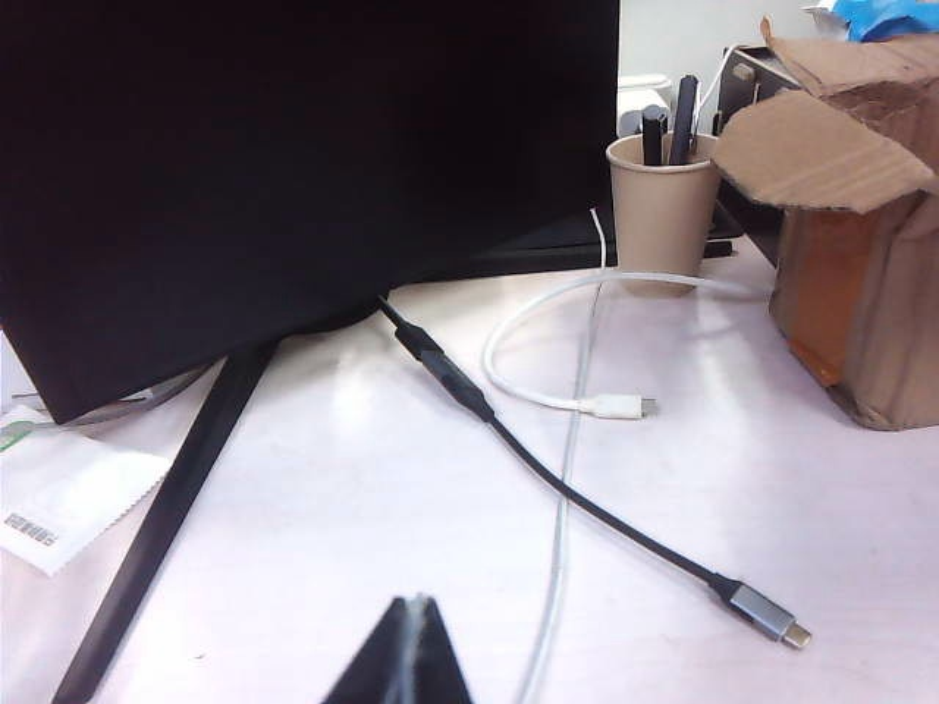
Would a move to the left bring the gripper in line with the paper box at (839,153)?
Nope
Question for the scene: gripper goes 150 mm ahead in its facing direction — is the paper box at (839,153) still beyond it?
Yep
